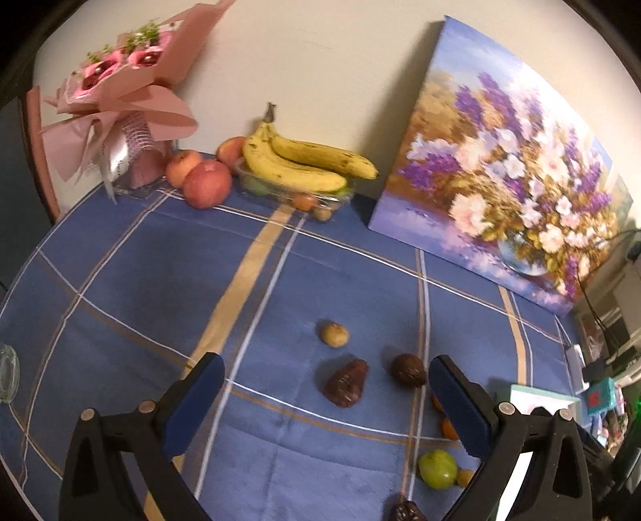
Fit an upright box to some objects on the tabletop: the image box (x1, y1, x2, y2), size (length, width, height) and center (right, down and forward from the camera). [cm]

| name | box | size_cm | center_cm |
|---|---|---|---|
| dark brown wrinkled fruit | [325, 359, 369, 408] | [5.0, 3.3, 2.3] | [2.4, 11.2, 20.7] |
| dark brown wrinkled fruit | [389, 353, 426, 387] | [3.9, 2.9, 2.5] | [9.0, 11.5, 22.4] |
| small tan round fruit | [320, 323, 350, 348] | [2.7, 2.0, 1.7] | [1.4, 7.7, 24.0] |

